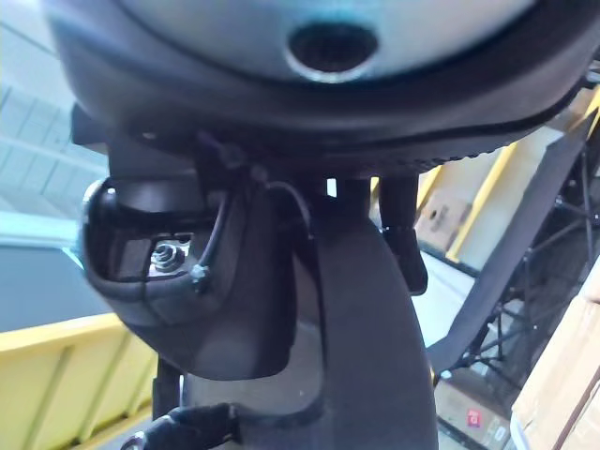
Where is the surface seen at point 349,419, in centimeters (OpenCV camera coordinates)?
(1.0, 4.5, 6.7)

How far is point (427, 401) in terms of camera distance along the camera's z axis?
70 millimetres

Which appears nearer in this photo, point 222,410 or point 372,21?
point 372,21

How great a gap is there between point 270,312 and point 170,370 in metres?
0.09

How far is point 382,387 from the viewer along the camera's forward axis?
0.07 meters

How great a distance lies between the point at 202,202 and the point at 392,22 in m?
0.04

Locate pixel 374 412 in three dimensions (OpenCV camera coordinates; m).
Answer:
(0.016, 0.043, 0.068)

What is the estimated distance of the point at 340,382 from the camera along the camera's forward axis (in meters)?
0.07

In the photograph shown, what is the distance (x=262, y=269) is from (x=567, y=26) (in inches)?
2.68

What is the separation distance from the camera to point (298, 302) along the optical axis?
74 millimetres

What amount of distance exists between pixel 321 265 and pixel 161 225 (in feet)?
0.12

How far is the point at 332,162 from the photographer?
6.7 cm

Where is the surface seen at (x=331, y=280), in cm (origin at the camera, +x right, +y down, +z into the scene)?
(0.6, 1.3, 7.2)

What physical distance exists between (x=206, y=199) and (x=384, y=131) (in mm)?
39

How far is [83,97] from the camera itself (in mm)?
54

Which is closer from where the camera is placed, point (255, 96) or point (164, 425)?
point (255, 96)

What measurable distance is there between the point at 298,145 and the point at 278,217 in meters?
0.02

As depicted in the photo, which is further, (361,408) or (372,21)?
(361,408)

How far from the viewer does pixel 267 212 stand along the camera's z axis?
2.59 inches

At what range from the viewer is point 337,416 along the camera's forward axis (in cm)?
6.8

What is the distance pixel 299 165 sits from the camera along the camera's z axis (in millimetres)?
67
